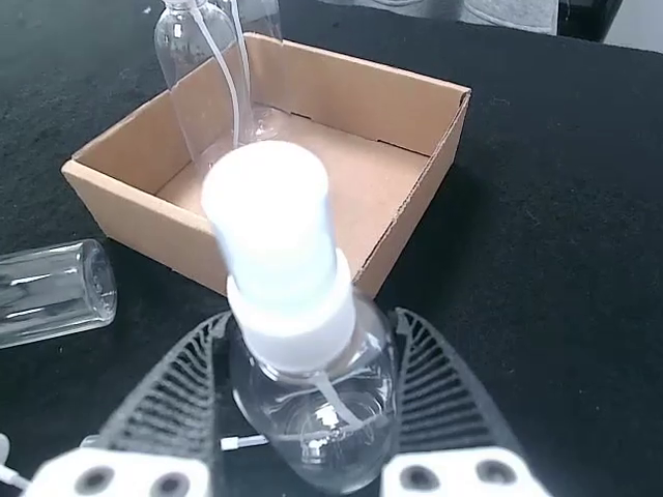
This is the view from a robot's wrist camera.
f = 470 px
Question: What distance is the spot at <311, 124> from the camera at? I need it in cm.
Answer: I'd estimate 32.1 centimeters.

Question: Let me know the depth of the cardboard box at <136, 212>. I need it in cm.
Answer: It's about 21.6 centimeters away.

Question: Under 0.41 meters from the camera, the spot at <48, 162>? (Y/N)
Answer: Y

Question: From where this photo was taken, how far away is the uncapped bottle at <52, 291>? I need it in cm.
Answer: Somewhere near 20.7 centimeters.

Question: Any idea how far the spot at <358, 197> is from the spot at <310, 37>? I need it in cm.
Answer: Roughly 19.5 centimeters.

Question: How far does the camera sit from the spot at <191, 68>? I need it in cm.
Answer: The spot at <191, 68> sits about 24.2 centimeters away.

